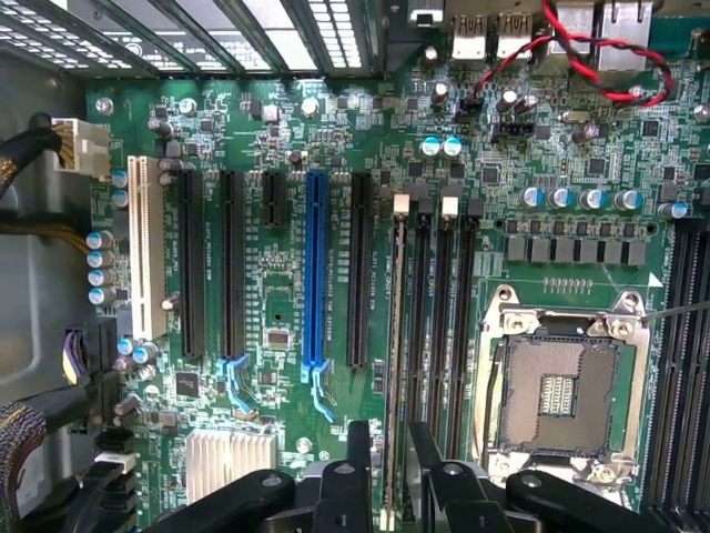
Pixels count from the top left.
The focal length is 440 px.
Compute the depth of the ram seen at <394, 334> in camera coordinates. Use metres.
0.208m.
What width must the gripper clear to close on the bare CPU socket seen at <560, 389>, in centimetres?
4.9cm.
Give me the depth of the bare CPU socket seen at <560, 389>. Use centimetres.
20.5cm.
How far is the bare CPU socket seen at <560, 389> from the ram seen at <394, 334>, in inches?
3.3in.
